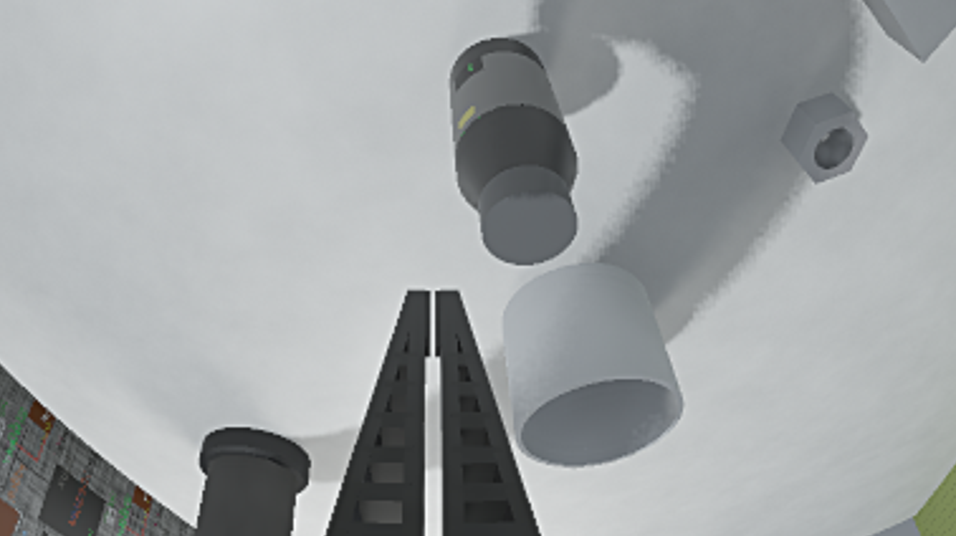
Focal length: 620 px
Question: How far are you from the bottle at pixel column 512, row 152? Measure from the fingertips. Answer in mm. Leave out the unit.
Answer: 69

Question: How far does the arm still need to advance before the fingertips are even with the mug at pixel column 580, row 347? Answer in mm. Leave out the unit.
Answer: 88

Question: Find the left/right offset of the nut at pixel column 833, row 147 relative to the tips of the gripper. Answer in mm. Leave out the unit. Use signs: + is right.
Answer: 209

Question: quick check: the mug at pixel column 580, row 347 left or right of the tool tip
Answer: right

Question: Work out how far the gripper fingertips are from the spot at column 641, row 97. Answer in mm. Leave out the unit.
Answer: 177

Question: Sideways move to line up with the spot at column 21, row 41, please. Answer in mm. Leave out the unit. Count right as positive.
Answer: -198

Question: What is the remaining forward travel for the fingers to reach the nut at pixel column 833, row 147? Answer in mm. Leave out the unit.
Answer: 140

